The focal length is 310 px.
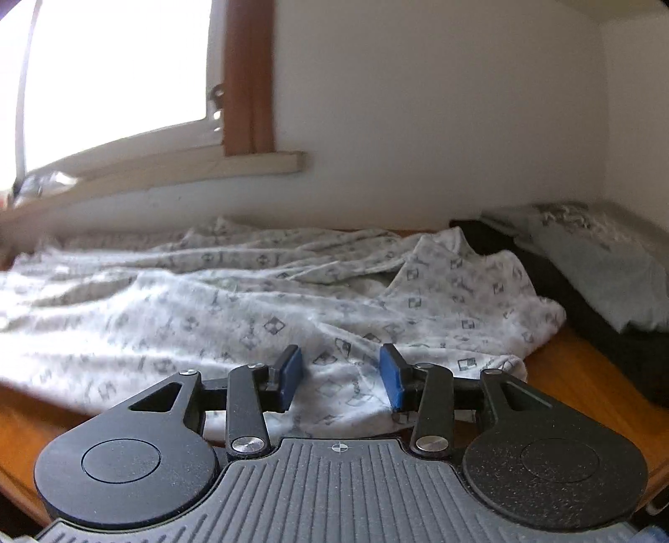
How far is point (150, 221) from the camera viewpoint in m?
0.431

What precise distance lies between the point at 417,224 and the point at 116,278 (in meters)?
0.384

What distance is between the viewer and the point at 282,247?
33.6cm

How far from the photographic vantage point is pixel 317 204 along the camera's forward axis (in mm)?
430

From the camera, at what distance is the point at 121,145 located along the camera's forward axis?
470mm

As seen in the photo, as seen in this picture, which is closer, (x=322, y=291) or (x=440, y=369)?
(x=440, y=369)

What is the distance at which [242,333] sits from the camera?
15.4 centimetres

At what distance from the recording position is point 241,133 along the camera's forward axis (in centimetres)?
38.0

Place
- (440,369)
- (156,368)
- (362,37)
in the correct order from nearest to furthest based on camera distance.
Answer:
(440,369) → (156,368) → (362,37)

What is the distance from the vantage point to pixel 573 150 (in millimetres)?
391

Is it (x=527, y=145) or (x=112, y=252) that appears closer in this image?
(x=112, y=252)

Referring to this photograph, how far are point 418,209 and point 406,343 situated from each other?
0.320 meters

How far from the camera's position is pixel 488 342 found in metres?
0.166

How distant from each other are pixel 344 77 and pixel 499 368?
1.288 feet

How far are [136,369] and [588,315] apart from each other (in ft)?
0.963

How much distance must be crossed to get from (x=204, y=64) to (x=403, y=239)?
1.645ft

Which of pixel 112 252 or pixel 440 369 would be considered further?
pixel 112 252

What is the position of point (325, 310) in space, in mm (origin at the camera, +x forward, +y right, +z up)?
(173, -9, -17)

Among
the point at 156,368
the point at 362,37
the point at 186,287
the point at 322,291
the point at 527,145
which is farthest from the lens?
the point at 527,145

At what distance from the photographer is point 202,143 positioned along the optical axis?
0.482 m

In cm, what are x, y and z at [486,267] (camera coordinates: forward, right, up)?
(23.5, 11.7, 0.9)

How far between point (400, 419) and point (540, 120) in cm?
49.8

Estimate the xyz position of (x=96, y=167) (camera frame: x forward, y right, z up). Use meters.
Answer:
(0.480, -0.514, 0.234)
